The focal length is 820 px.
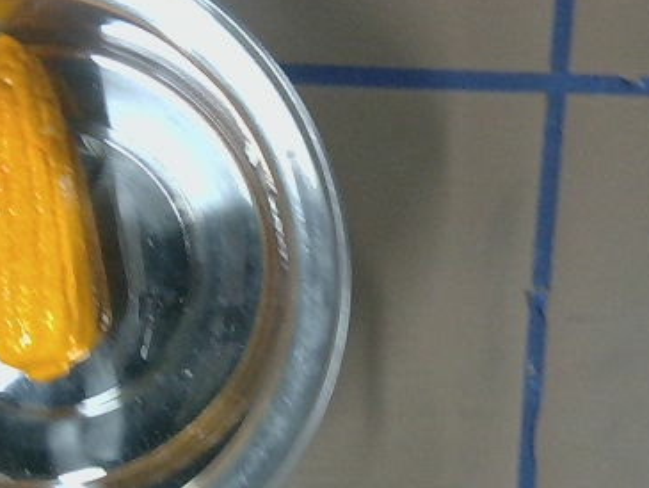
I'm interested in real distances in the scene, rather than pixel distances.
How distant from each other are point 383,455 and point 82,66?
235mm

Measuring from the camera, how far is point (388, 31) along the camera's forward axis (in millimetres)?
407

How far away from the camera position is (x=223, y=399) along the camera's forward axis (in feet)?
1.124

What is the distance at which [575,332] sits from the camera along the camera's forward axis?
42.3 centimetres

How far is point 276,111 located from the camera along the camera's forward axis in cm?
27.7

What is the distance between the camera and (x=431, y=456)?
41.9cm

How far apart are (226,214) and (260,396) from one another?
0.339ft

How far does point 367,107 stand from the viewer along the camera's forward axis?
0.408 metres

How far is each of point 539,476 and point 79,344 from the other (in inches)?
9.78

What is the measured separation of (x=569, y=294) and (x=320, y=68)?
169 mm

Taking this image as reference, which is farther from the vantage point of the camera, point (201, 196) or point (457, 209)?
point (457, 209)

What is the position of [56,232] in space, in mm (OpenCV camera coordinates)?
(-102, -4, 309)

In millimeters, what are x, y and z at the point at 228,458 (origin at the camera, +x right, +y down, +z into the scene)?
(-33, 74, 280)

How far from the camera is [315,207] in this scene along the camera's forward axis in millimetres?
277

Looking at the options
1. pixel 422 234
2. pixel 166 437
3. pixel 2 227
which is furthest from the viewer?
pixel 422 234

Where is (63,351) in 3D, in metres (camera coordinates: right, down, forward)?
(-0.101, 0.042, 0.312)

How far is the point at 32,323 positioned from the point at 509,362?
0.236 m

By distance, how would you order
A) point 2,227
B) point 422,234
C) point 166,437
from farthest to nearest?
point 422,234
point 166,437
point 2,227

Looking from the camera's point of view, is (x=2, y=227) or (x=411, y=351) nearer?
(x=2, y=227)

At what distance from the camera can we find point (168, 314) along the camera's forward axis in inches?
14.54

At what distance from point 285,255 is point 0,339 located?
0.382ft

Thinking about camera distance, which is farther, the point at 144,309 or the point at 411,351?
the point at 411,351

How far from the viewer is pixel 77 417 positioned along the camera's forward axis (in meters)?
0.362
